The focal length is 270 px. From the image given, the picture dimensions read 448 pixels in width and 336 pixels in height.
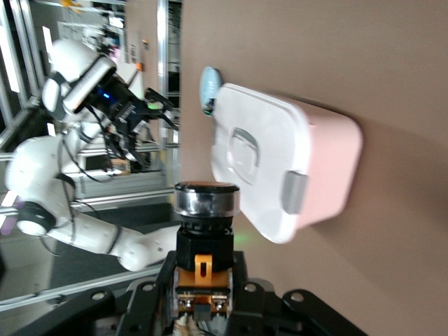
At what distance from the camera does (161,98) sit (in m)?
0.601

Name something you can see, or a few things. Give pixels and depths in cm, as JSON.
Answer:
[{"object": "box", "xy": [280, 168], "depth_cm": 40.7}, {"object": "switch", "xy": [204, 231], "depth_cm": 13.7}]

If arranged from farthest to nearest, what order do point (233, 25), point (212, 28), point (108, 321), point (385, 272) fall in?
1. point (212, 28)
2. point (233, 25)
3. point (385, 272)
4. point (108, 321)

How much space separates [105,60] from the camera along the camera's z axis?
1.694 feet

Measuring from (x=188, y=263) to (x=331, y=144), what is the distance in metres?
0.328

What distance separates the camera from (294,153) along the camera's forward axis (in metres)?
0.374

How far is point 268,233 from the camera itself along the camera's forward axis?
45.4 cm

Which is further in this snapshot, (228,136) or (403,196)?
(228,136)

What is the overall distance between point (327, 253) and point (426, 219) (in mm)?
220

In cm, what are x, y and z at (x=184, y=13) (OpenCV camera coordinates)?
(-19.8, -74.6, 128.9)

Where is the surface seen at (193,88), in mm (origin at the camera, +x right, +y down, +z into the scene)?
(-150, -375, 1260)

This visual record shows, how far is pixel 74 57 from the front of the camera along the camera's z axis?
0.526 m

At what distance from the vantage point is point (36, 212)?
0.643m

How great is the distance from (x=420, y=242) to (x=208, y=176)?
881 millimetres

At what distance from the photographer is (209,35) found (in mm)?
1020

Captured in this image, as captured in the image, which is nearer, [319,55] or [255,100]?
[255,100]

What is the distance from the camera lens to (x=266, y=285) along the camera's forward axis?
0.125 metres

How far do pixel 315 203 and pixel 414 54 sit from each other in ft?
0.821
